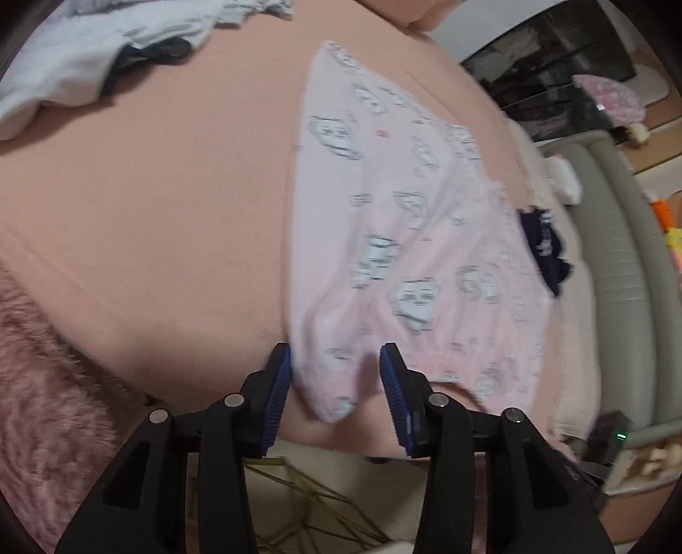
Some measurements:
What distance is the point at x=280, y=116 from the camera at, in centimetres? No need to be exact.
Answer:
~16 cm
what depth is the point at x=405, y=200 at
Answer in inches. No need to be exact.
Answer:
~8 in
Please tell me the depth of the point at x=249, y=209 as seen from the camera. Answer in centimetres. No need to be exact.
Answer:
~13 cm
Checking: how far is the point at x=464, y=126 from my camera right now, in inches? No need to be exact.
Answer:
~16 in
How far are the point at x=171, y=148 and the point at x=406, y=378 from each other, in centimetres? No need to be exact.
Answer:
~16 cm
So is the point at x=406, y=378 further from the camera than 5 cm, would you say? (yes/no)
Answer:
Yes
